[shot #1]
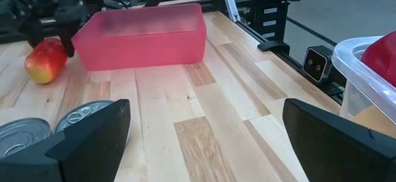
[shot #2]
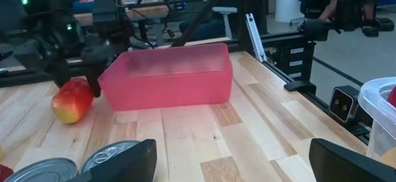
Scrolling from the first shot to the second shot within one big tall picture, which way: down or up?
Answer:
up
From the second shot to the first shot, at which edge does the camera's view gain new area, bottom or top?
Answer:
bottom
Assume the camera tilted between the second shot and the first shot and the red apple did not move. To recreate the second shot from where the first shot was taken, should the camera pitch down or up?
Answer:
up
